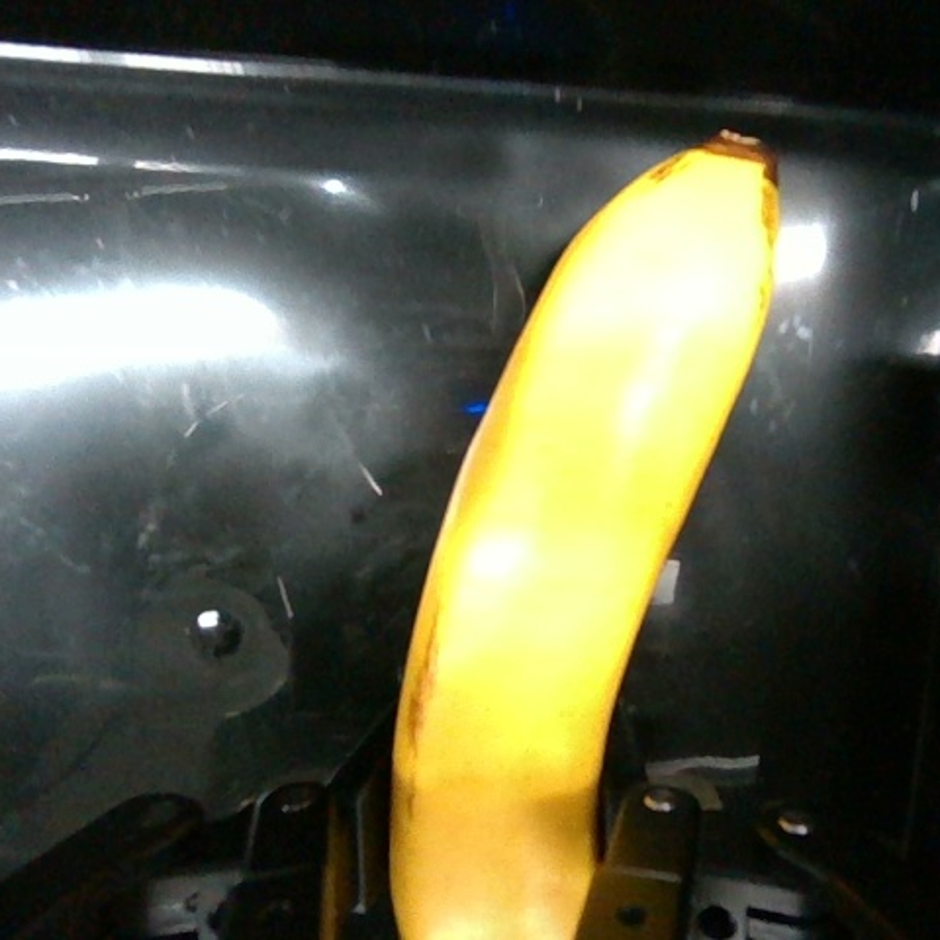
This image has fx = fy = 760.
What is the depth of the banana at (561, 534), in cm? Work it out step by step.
True size ≈ 3.3 cm
Edges: (450, 501), (662, 565)
Size in the image = √((662 - 450)² + (565 - 501)²) = 221 px
Distance = focal length × true size / size in the image = 760 × 3.3 / 221 = 11.3 cm
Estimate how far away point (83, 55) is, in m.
0.136
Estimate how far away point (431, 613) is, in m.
0.113
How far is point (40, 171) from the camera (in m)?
0.139
